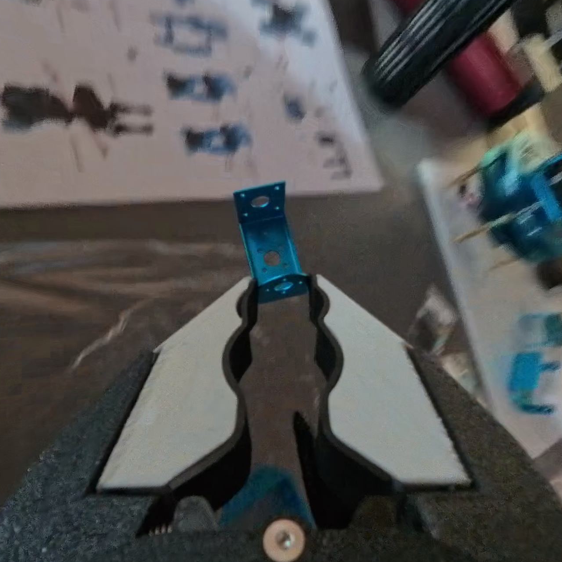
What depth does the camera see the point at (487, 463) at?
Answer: About 6.2 centimeters from the camera.
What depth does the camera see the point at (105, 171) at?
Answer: About 21.2 centimeters from the camera.
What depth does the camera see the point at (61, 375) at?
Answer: About 16.8 centimeters from the camera.
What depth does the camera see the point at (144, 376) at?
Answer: About 8.5 centimeters from the camera.
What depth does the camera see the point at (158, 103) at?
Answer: About 24.3 centimeters from the camera.
